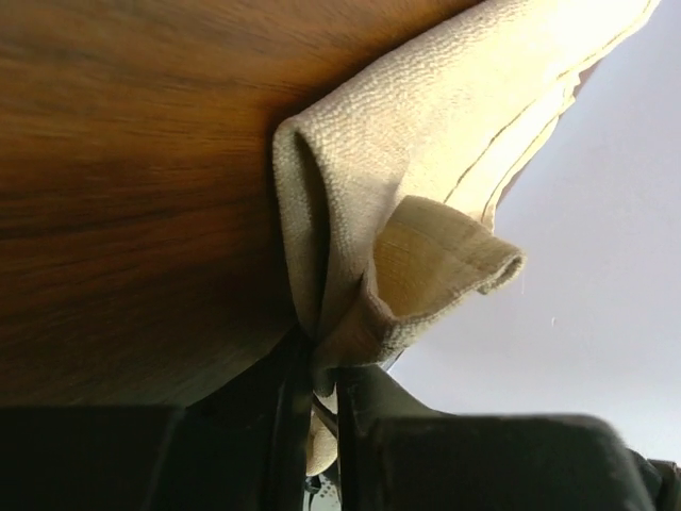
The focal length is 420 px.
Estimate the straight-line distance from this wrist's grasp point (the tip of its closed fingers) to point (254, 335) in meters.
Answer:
0.036

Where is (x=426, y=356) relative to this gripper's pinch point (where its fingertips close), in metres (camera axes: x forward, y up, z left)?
(0.604, -0.152, -0.151)

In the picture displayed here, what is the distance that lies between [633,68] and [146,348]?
675 mm

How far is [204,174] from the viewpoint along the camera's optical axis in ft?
0.200

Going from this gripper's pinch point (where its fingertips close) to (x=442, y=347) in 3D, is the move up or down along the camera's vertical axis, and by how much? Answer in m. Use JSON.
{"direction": "down", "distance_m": 0.132}

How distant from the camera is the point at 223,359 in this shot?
0.359 ft

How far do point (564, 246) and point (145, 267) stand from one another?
2.143 ft

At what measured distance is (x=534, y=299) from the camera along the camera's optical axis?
64.5cm

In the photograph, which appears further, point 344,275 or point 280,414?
point 344,275

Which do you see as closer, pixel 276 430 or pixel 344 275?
pixel 276 430

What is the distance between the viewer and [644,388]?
59.6 centimetres

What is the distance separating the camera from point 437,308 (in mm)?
96

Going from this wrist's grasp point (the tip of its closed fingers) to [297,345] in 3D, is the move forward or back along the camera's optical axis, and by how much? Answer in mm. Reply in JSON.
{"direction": "back", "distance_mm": 34}

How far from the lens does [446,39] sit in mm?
93

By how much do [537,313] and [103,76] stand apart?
27.36 inches

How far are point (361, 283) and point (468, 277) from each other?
26mm

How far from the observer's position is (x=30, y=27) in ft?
0.110

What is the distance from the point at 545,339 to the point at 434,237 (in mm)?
626

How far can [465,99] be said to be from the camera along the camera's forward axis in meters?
0.118

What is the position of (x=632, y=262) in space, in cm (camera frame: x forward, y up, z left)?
(57.7, -0.5, -40.1)

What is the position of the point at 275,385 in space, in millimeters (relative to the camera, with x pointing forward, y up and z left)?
(86, -26, 15)

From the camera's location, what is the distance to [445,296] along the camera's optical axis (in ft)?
0.323

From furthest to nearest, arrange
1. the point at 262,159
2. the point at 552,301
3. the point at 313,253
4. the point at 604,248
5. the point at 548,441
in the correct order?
the point at 552,301
the point at 604,248
the point at 313,253
the point at 262,159
the point at 548,441

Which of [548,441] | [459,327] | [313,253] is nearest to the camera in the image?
[548,441]

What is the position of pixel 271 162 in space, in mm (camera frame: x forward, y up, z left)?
(73, 17, 13)

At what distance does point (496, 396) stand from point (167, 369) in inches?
28.14
